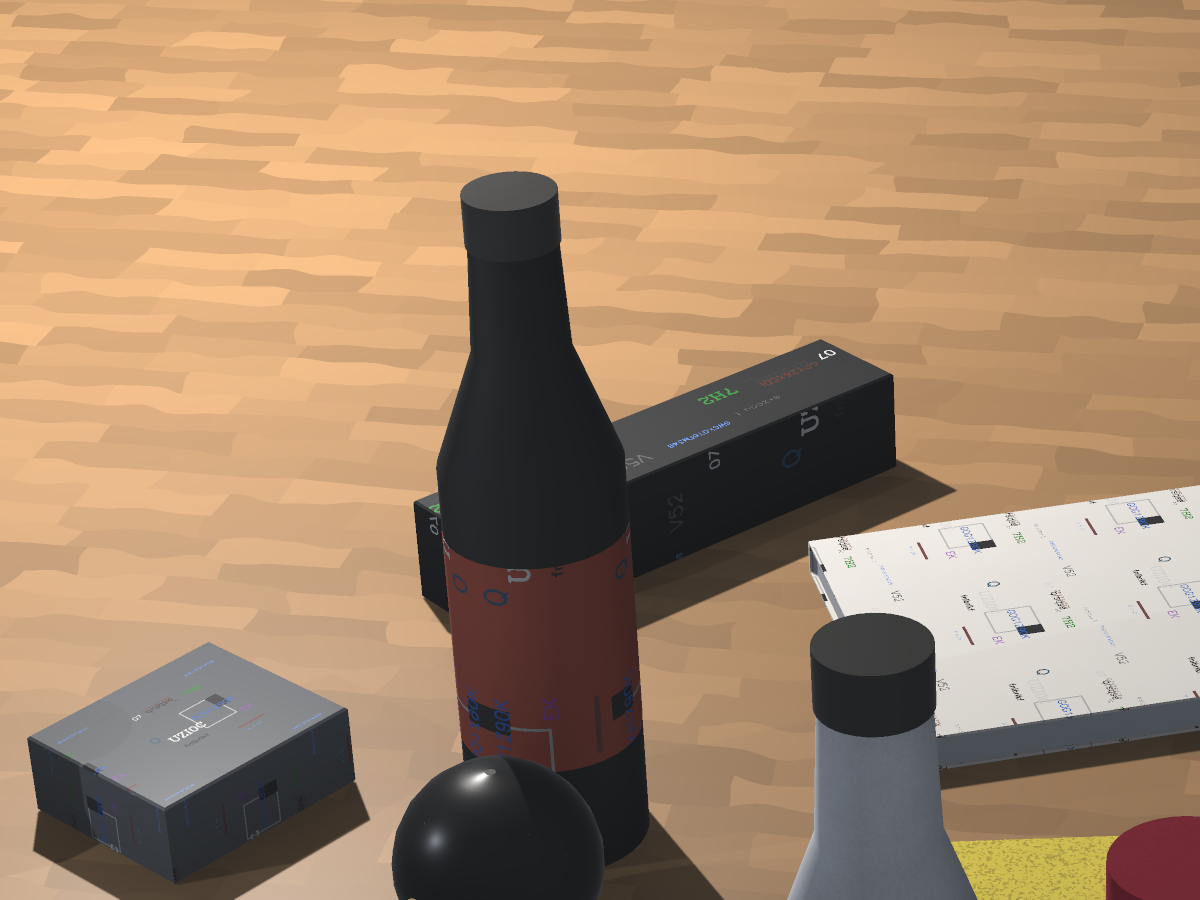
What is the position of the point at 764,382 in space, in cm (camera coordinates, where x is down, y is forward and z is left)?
(-2.6, 147.9, -6.3)

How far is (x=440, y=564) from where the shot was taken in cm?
141.1

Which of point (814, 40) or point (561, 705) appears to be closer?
point (561, 705)

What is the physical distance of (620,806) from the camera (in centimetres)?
126.0

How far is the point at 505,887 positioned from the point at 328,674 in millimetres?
225

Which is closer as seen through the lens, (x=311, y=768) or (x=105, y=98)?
(x=311, y=768)

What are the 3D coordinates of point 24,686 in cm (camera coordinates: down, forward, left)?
(8.5, 139.2, 20.7)

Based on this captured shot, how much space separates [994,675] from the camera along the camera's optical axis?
52.39 inches

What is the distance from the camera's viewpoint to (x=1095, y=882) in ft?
3.871

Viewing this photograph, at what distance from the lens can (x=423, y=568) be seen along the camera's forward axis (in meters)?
1.423

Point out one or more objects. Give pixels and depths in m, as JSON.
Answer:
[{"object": "bottle", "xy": [539, 524], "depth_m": 1.202}]

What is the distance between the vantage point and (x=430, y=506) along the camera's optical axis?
55.40 inches

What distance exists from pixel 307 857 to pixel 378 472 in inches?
10.72

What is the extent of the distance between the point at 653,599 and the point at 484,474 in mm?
230

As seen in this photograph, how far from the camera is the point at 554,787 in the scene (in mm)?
1197

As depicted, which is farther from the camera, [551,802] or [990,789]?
[990,789]

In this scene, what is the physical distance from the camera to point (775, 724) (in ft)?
4.385

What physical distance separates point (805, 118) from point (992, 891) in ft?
2.288
